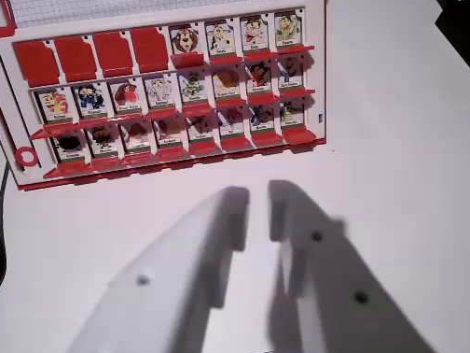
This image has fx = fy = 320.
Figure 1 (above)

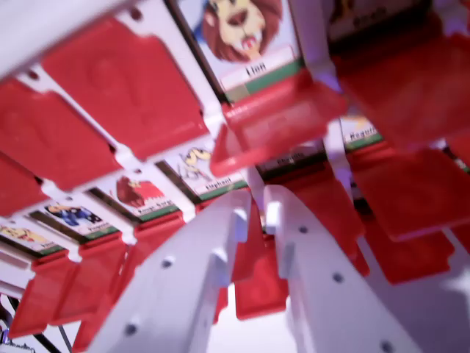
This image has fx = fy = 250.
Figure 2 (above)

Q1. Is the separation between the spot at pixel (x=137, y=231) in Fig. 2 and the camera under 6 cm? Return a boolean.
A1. false

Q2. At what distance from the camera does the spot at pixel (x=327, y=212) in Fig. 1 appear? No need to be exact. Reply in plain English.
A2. Its depth is about 32 cm.

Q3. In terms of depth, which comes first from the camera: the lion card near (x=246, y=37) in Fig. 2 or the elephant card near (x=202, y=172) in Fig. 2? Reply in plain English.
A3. The nearer one is the lion card.

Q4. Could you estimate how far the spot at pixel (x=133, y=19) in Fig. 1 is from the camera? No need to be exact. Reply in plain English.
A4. About 26 cm.

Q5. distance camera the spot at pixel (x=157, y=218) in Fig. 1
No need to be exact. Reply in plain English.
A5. That's 31 cm.

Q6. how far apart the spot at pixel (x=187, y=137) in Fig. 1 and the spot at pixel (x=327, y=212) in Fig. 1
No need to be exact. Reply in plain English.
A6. roughly 15 cm

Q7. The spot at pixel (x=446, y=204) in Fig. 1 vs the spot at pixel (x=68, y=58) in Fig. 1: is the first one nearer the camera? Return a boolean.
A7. false

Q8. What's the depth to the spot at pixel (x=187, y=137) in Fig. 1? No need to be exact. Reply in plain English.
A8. About 31 cm from the camera.

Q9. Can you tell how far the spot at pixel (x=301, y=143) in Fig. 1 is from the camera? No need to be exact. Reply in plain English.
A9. I'd say 32 cm.

